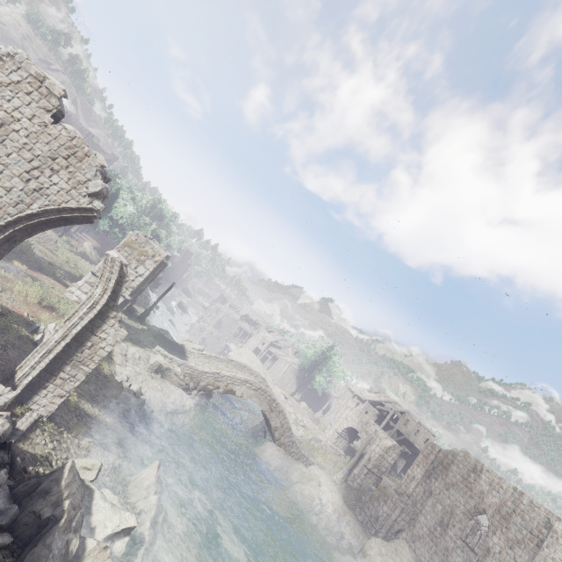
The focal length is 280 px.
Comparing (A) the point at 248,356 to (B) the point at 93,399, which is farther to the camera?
(A) the point at 248,356

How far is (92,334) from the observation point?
9617mm

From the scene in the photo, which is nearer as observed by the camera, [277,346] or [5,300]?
[5,300]

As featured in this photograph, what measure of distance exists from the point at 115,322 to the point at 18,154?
5.75 metres

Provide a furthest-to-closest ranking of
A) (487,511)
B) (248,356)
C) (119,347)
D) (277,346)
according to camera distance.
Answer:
(277,346), (248,356), (487,511), (119,347)

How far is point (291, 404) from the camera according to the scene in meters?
46.2

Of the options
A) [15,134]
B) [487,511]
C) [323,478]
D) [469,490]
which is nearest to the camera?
[15,134]

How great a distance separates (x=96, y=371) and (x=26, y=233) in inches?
345

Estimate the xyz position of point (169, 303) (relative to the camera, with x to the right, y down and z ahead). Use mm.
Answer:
(-26820, 5364, 67312)

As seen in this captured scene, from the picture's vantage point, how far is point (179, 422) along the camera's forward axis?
1927 centimetres

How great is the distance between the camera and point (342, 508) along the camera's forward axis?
24.4 metres

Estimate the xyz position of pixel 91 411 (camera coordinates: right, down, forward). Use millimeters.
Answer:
(-8281, 5707, 12297)

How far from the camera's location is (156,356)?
67.6ft

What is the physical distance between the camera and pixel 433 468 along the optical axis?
25.6 meters

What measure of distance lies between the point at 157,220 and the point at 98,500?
42.0 metres

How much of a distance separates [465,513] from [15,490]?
28847 mm

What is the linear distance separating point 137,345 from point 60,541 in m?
16.0

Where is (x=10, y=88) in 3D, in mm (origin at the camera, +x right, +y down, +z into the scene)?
(-7690, -5471, 7977)

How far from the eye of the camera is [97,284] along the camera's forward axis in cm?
962

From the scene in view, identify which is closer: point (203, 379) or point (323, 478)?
point (203, 379)

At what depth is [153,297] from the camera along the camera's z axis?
49.2 m

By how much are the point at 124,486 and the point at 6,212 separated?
10886mm

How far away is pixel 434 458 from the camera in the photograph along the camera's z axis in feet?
84.9
